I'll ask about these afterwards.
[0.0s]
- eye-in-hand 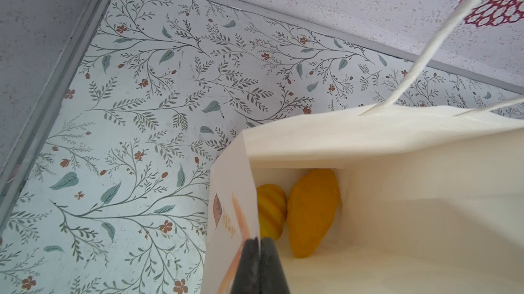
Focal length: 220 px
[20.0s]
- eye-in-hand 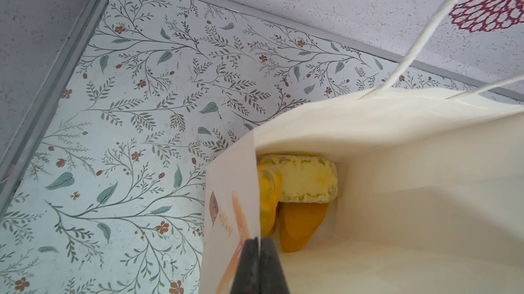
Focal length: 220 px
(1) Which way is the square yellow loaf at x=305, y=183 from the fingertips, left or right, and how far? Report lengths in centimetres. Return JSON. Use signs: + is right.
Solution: {"right_cm": 5.3}
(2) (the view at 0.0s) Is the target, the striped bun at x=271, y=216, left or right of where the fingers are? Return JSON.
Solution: {"answer": "right"}
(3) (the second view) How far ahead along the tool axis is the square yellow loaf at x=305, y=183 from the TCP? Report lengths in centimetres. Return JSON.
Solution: {"answer_cm": 12.5}
